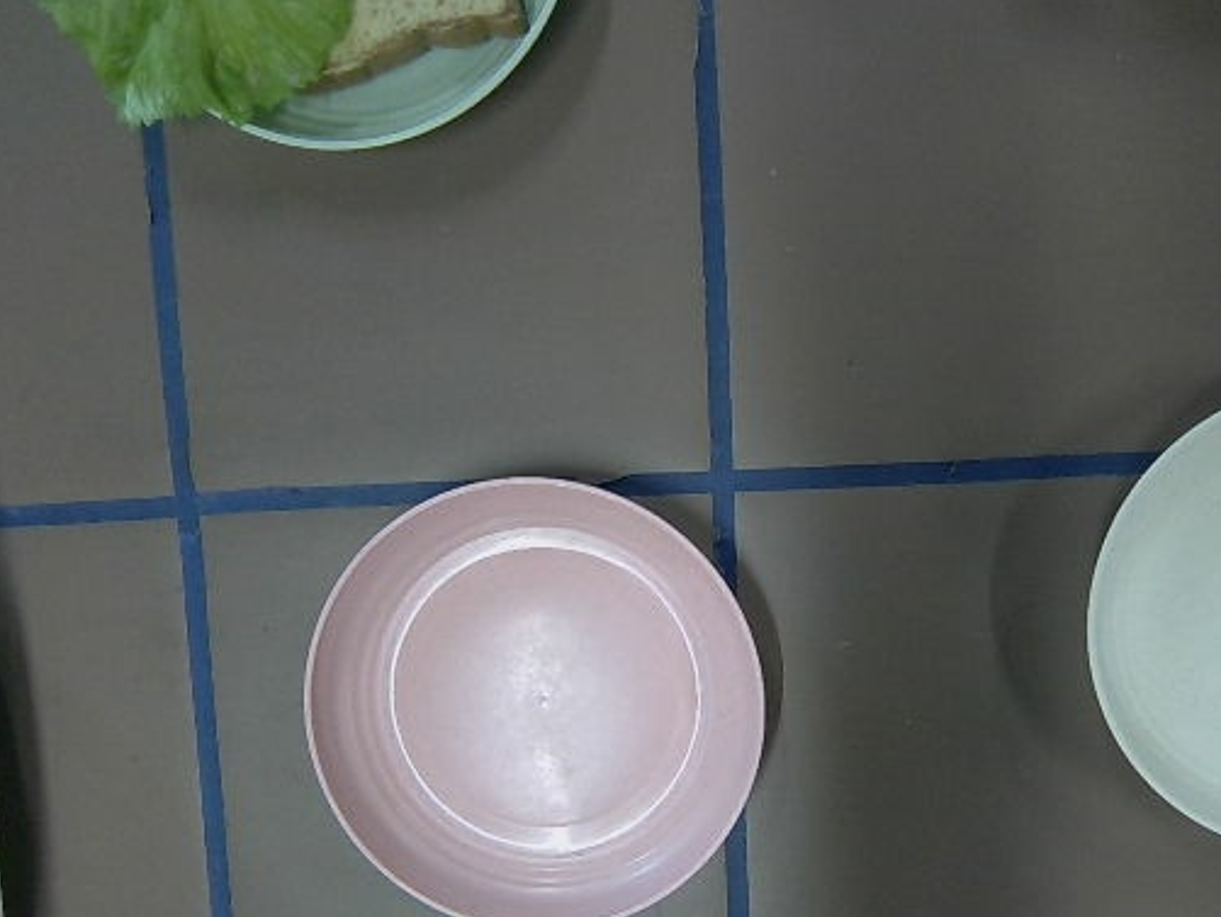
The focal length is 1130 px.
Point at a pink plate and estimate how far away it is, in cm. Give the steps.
Pixel: (536, 694)
Opposite edges: (307, 705), (762, 705)
Apparent span = 762 − 307 = 455 px
Physical span ≈ 20.3 cm
Depth = focal length × physical span ÷ apparent span = 1130 × 20.3 ÷ 455 = 50.4 cm
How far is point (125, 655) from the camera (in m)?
0.521
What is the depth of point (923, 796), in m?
0.514
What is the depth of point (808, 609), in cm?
50.7
